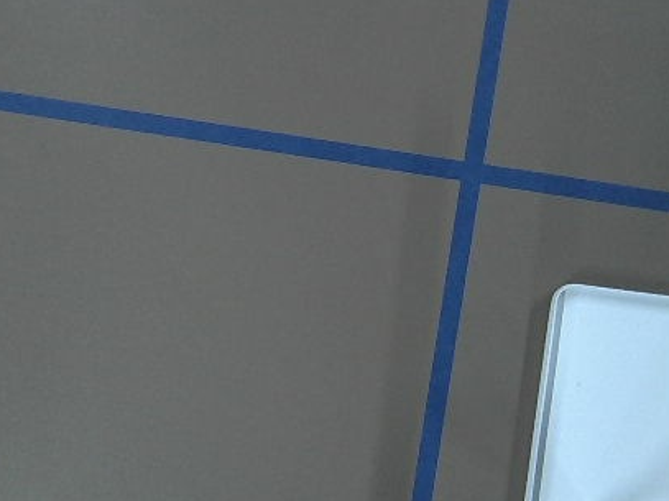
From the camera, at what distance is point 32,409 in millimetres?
384

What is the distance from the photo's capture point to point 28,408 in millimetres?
384

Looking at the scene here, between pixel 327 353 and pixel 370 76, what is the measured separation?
0.463 feet

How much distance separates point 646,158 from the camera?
38.3cm

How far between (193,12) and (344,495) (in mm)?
255

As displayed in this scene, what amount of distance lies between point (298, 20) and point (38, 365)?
0.22 m

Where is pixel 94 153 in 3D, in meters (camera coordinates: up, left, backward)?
(0.049, 0.121, -0.385)

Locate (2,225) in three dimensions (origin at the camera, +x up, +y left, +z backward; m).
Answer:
(0.012, 0.168, -0.385)

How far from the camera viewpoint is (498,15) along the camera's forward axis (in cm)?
38.4

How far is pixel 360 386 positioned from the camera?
382 mm

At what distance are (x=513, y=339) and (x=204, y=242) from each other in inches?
6.37

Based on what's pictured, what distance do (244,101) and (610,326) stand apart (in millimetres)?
214

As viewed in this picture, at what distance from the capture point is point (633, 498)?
377 mm

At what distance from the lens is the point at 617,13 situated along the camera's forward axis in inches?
15.12

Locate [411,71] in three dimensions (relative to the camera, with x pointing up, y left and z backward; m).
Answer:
(0.090, -0.039, -0.384)

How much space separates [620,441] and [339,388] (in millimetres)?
141

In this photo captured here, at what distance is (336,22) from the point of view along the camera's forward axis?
0.39 meters

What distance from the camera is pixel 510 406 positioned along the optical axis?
1.251 feet
